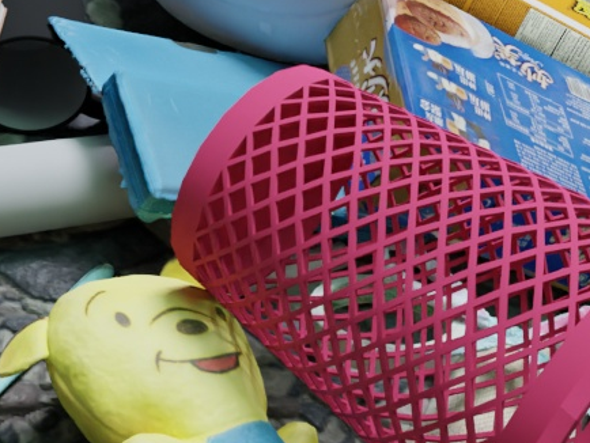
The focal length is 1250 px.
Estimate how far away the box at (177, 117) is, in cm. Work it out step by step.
Edge pixels: (78, 64), (281, 67)
True size ≈ 12.6 cm
Size in the image = sqrt((281 - 78)^2 + (67 - 64)^2) = 203 px
Distance from the camera = focal length * true size / size in the image = 1250 * 12.6 / 203 = 77.6 cm
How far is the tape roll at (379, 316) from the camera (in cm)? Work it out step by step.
Edge pixels: (308, 311), (470, 319)
True size ≈ 9.7 cm
Size in the image = sqrt((470 - 308)^2 + (319 - 311)^2) = 162 px
Distance from the camera = focal length * true size / size in the image = 1250 * 9.7 / 162 = 74.8 cm
